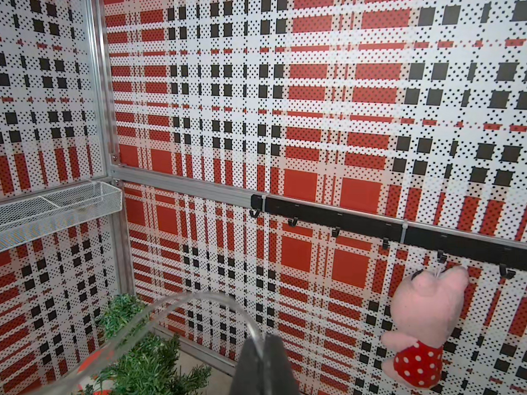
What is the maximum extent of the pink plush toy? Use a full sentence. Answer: The true length of the pink plush toy, not its pixel size, is 181 millimeters.
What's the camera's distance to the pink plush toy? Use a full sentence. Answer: Along the camera's viewing axis, the pink plush toy is 431 millimeters out.
